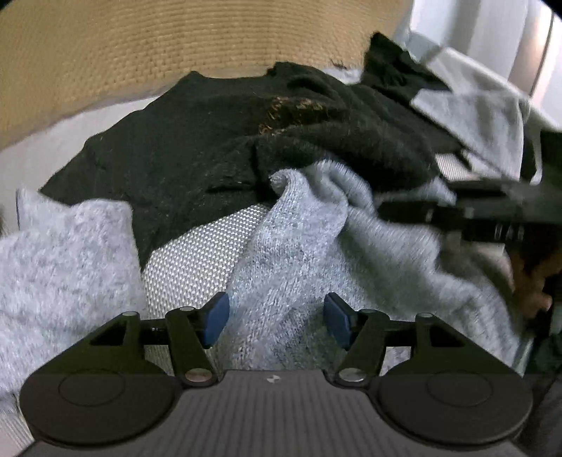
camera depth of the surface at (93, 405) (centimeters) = 3.9
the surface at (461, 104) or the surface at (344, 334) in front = surface at (344, 334)
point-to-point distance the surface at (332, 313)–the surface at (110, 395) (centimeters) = 10.4
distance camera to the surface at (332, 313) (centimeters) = 12.3
